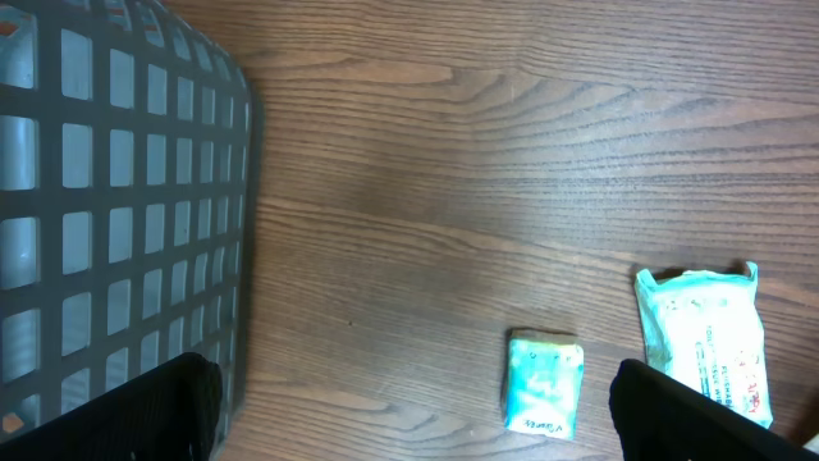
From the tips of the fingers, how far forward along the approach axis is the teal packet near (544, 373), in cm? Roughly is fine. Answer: 16 centimeters
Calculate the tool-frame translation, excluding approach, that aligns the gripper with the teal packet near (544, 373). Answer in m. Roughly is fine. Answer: right by 0.10 meters / down by 0.16 meters
